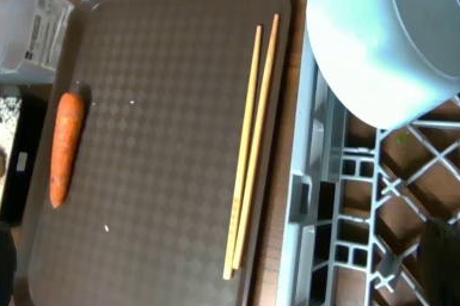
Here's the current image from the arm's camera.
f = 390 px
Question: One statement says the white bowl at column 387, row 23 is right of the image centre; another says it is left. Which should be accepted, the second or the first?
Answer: the first

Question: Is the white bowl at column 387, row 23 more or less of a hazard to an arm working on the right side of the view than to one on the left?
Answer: more

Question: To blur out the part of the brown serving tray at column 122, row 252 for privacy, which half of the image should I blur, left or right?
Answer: left

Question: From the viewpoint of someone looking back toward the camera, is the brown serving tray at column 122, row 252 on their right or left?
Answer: right

